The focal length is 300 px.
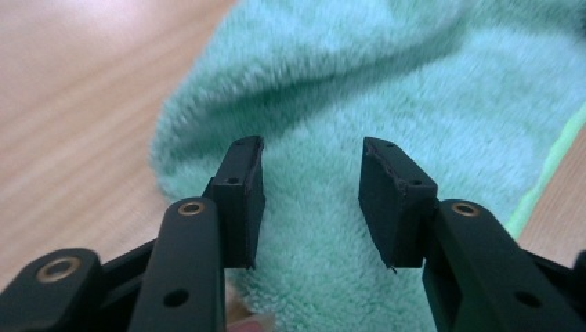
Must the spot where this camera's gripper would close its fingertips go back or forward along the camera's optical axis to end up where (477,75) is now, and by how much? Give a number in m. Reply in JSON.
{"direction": "forward", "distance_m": 0.027}

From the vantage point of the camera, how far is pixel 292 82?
0.345 feet

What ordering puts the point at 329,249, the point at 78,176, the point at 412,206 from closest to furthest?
the point at 412,206 → the point at 329,249 → the point at 78,176

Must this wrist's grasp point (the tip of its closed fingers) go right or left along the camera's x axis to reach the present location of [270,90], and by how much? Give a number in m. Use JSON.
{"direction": "left", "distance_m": 0.018}

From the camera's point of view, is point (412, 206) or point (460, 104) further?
point (460, 104)

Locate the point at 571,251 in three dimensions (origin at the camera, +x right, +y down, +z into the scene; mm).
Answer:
(107, 33, 114)

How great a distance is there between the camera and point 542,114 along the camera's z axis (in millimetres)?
132

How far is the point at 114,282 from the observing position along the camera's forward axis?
6.1 cm

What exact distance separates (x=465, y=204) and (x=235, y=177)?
57 mm

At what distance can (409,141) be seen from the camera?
11.4cm

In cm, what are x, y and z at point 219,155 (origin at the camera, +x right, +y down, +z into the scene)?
(-2.5, -0.4, 10.3)

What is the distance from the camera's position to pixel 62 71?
0.133 m

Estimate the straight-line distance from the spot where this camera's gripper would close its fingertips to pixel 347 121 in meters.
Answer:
0.022

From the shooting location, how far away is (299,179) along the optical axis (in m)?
0.101

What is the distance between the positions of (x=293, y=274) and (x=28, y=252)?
0.090 metres

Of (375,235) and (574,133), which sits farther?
(574,133)

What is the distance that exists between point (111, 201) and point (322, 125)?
0.272 feet

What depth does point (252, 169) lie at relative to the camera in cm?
8.1

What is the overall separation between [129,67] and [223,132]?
0.071m

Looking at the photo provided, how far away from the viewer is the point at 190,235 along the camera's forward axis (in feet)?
0.207

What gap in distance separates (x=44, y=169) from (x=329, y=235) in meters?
0.110

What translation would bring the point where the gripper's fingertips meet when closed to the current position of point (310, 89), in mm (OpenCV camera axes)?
(-3, -31, 1)

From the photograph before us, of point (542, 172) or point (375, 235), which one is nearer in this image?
point (375, 235)

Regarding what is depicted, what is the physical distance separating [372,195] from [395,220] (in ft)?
0.050

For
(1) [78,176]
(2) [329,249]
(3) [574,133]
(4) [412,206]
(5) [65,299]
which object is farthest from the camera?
(3) [574,133]

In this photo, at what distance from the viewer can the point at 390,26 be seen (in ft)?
0.406

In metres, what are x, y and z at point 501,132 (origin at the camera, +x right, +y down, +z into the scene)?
(0.086, -0.014, 0.123)
